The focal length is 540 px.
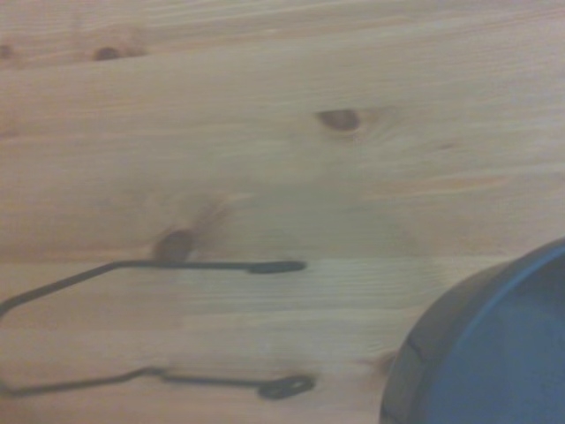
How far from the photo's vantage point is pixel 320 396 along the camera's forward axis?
0.323m

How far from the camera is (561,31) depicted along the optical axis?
295 millimetres

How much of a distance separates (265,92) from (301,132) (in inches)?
1.33

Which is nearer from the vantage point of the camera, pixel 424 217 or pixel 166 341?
pixel 424 217

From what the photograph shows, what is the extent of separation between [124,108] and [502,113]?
0.229 meters

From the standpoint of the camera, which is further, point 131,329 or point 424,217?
point 131,329

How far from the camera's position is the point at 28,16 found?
1.220ft

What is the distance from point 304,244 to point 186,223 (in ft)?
0.251

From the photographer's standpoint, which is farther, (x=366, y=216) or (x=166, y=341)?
(x=166, y=341)

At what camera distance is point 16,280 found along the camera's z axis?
0.373 m

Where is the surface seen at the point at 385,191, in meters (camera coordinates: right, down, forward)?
(0.061, -0.014, 0.314)

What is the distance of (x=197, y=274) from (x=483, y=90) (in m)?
0.200

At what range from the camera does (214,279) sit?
0.339 meters

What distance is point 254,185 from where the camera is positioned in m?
0.333

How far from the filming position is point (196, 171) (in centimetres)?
34.2

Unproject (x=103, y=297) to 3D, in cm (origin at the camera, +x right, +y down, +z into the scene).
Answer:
(-11.6, 5.4, 35.8)

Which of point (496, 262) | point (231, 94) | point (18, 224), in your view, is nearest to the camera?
point (496, 262)

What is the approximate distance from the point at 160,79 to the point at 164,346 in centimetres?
17.1

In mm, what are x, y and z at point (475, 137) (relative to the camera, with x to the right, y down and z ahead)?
(108, -43, 304)

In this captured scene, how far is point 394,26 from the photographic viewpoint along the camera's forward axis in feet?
1.031

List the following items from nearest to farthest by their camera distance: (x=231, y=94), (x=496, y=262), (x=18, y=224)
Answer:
(x=496, y=262), (x=231, y=94), (x=18, y=224)

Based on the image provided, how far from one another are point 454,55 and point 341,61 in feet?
0.207

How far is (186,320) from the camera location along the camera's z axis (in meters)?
0.343
